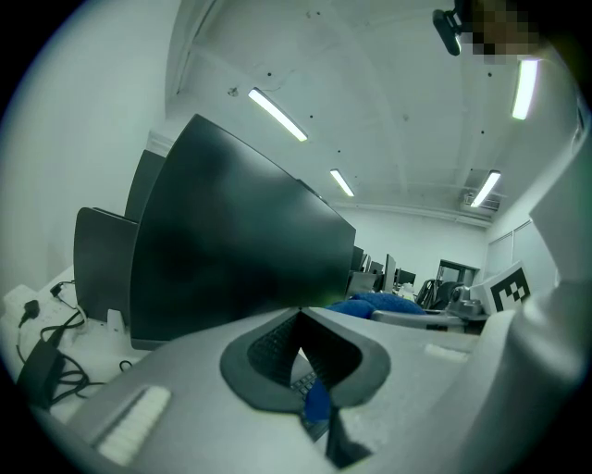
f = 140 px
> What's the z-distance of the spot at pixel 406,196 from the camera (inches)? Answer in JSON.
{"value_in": 128.6}
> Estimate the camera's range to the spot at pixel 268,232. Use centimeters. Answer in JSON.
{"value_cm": 23.7}
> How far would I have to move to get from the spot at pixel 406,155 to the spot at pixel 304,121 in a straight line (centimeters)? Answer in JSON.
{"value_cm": 217.3}
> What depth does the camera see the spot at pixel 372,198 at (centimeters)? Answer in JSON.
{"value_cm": 392.5}
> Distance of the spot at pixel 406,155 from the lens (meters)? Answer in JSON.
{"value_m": 2.171}
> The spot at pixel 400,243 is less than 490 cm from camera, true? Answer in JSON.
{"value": true}
